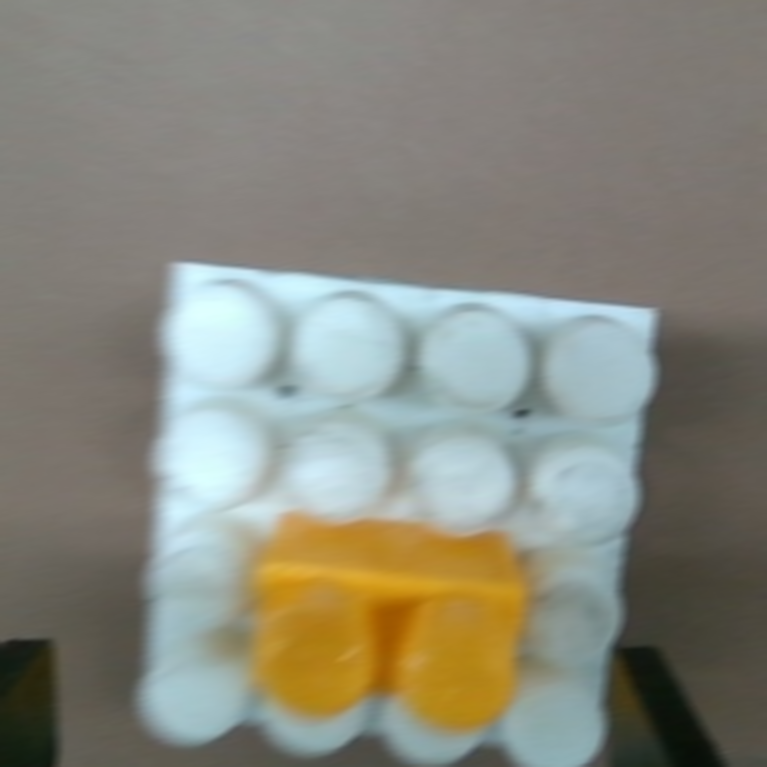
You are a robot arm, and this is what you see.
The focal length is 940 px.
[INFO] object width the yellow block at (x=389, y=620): 42 mm
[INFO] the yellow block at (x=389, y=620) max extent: 62 mm
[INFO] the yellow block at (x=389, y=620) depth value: 219 mm
